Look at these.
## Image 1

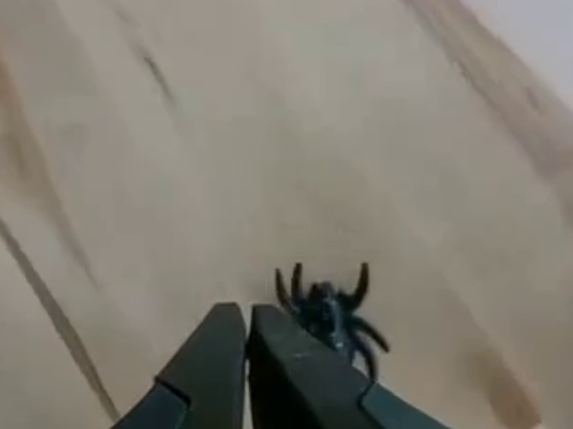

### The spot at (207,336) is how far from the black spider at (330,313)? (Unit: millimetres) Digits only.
62

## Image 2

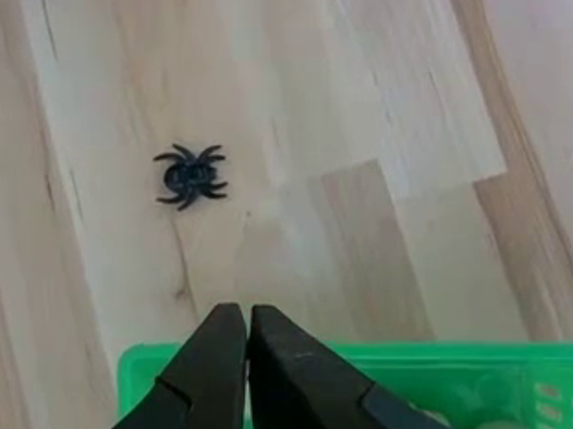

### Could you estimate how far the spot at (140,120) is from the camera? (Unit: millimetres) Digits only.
260

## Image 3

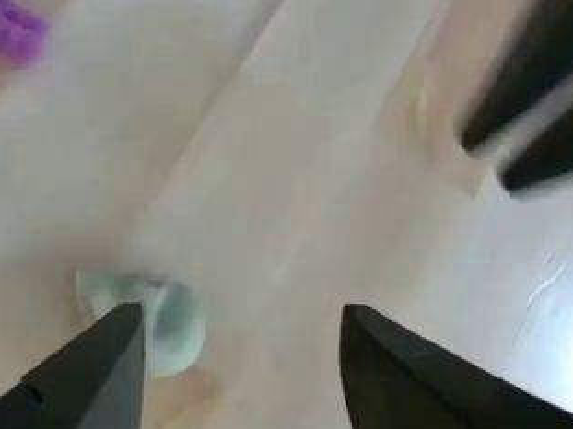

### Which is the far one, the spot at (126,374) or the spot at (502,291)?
spot at (502,291)

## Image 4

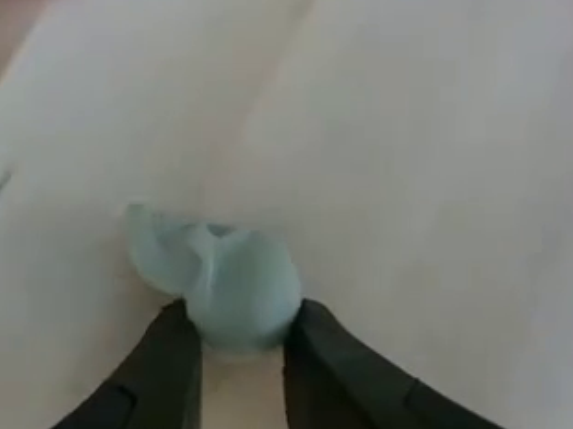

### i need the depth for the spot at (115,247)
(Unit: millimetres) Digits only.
112

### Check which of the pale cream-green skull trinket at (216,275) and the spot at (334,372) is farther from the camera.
pale cream-green skull trinket at (216,275)

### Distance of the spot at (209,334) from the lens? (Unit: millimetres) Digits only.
100

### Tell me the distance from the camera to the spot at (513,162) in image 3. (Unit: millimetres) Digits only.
145

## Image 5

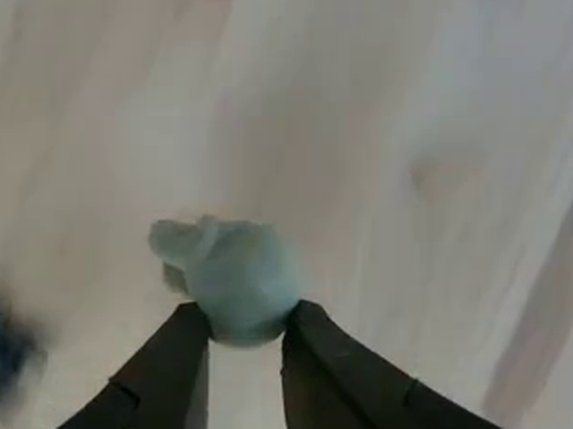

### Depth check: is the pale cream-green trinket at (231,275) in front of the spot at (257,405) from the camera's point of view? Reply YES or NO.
YES

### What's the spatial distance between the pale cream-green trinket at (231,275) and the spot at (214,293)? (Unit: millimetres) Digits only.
4

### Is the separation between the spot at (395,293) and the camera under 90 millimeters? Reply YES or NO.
NO

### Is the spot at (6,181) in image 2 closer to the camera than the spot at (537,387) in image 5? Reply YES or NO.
NO

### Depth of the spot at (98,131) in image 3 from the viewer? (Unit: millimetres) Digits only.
150

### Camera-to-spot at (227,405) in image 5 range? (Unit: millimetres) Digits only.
145

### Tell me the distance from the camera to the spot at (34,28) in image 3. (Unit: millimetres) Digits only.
137

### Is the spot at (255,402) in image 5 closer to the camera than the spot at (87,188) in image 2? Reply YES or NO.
YES

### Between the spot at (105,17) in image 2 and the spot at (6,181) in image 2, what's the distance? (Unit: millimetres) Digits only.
88

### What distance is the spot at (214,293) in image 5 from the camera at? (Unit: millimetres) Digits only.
102

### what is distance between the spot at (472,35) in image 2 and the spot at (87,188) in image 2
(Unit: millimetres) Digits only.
170

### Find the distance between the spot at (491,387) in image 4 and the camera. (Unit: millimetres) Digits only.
121

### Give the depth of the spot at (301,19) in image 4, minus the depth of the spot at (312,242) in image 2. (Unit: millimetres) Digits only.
-122

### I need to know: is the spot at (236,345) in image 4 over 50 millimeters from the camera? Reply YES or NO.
YES

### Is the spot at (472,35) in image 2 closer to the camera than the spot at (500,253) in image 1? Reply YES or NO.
NO

